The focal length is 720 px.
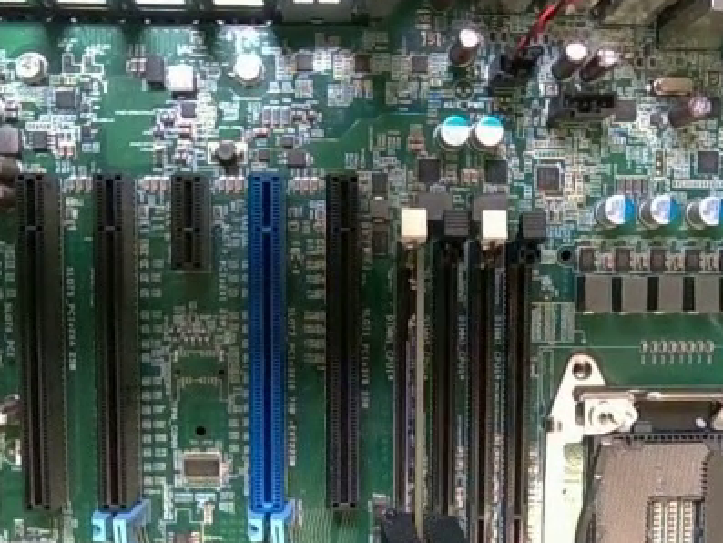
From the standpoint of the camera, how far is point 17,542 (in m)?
0.19

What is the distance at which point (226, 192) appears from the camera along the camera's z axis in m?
0.20

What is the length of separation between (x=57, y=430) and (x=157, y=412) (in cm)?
2.7

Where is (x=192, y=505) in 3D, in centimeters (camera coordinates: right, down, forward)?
(-4.8, 6.6, 19.7)

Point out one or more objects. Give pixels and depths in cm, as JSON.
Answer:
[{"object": "motherboard", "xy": [204, 542], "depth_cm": 19.7}, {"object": "bare processor socket", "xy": [676, 518], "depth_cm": 20.1}]

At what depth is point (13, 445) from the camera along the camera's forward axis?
19.5 cm

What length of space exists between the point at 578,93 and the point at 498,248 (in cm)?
4.7

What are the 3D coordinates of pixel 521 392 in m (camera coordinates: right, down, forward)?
(0.045, 0.034, 0.199)

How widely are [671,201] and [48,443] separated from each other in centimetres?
18.3

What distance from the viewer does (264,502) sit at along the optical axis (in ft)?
0.62

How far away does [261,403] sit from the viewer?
19.2cm

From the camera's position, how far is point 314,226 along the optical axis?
20.1 centimetres

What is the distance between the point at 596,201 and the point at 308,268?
0.08 meters

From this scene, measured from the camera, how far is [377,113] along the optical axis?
203mm

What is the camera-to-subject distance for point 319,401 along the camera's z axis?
199mm
